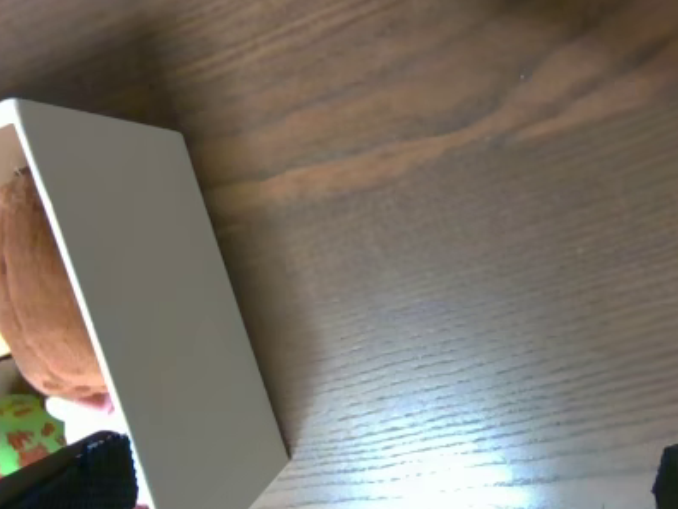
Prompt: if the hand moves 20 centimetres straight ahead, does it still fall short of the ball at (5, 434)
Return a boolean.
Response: false

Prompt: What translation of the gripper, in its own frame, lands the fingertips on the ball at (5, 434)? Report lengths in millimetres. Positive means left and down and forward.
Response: 194, 114, 146

